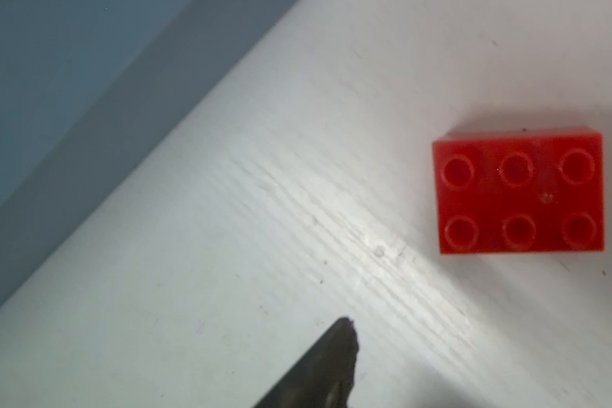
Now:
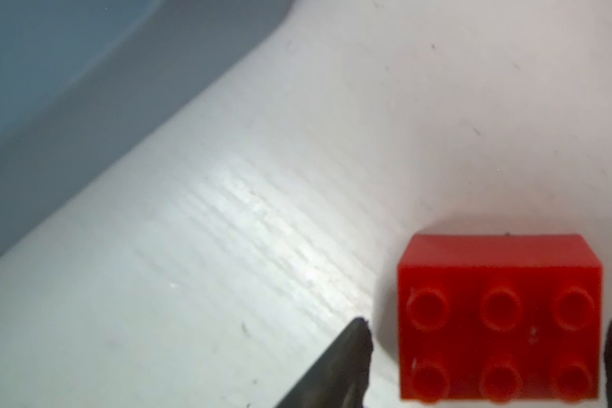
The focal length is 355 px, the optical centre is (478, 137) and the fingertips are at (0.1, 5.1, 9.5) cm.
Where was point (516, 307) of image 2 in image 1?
[529, 166]
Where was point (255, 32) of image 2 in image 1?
out of view
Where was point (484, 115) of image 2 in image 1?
[500, 28]
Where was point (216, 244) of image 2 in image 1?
[290, 150]
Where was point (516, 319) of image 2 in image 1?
[529, 176]
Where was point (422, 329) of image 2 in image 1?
[454, 188]
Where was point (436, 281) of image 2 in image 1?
[463, 150]
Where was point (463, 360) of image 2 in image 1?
[489, 217]
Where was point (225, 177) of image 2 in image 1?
[294, 96]
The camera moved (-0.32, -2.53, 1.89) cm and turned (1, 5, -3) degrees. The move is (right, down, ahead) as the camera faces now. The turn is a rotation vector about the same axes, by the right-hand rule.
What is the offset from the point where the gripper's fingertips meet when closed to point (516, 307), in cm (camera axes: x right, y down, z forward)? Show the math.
Match in image 1: (529, 166)
Lens distortion: small
Without the rotation = (529, 166) rotated by (-1, -5, 3) degrees = (496, 174)
Parallax in y = 174 - 307 = -133 px
Pixels from centre = 174 - 137 = 37 px
Depth = (focal length × move down - pixels from centre × move ahead) / parallax = (355 × (-2.53) - 37 × 1.89) / (-133) = (-898.15 - 69.93) / (-133) = -968.08 / (-133) = 7.3 cm
Right of the camera ≈ 0.8 cm
Down from the camera ≈ 3.3 cm
Offset = (right, down, depth) - fingertips = (0.8, 3.3, 7.3) - (0.1, 5.1, 9.5) = (0.7, -1.8, -2.2) cm
Would closing now pinch that exact spot? no
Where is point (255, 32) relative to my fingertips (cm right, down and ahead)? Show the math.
Match in image 1: out of view, so can't triangulate
Depth by eye ≈ 8.8 cm
Right of the camera ≈ -5.5 cm
Down from the camera ≈ -2.4 cm
Offset = (right, down, depth) - fingertips = (-5.5, -2.4, 8.8) - (0.1, 5.1, 9.5) = (-5.6, -7.5, -0.7) cm
Would closing now pinch that exact spot? no
